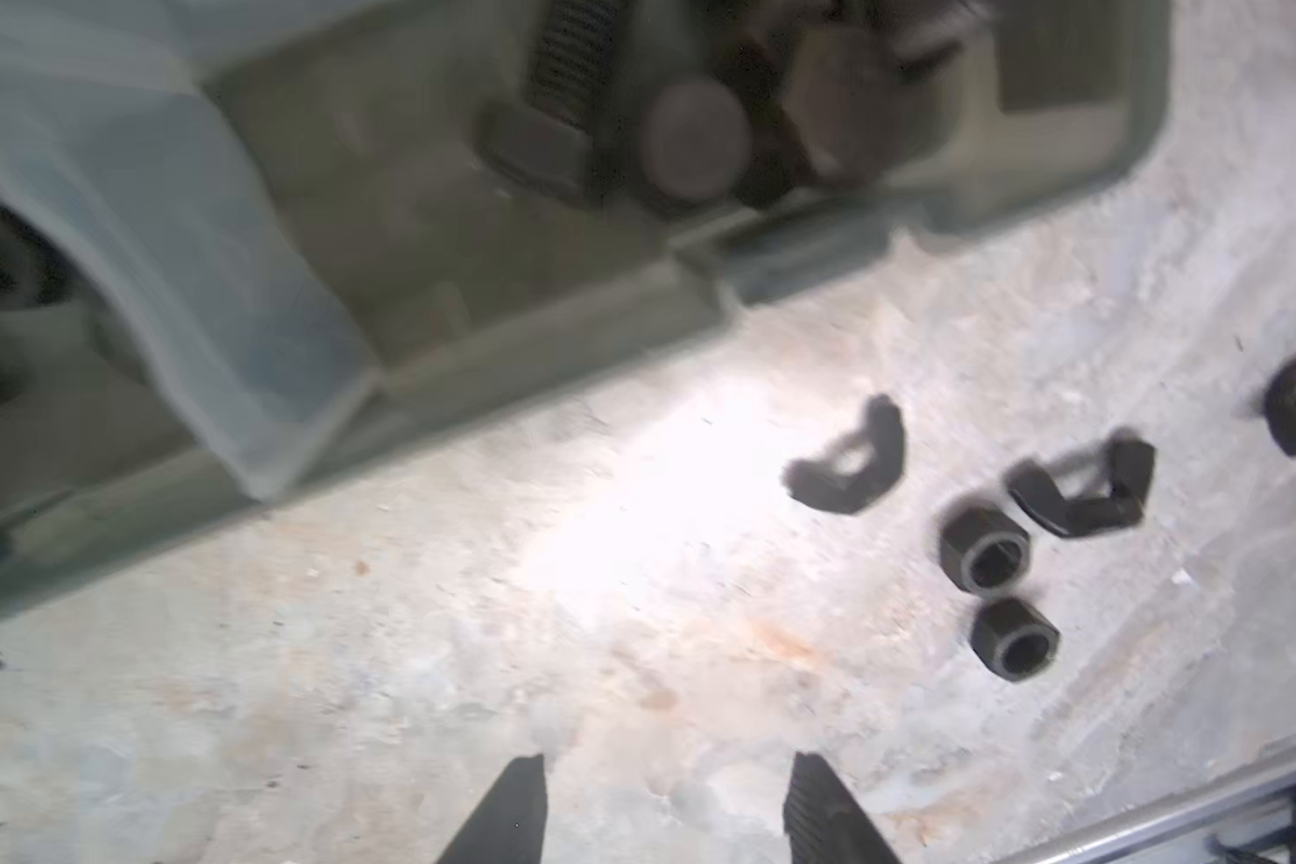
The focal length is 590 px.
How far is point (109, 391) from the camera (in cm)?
13.2
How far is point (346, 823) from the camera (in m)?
0.191
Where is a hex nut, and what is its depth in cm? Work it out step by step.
Position in the image: (986, 543)
Edges: (939, 548), (1030, 548)
Apparent span = 1030 - 939 = 91 px
Physical span: about 2.6 cm
Distance = focal length * physical span / apparent span = 590 * 2.6 / 91 = 16.9 cm
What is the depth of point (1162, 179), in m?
0.138
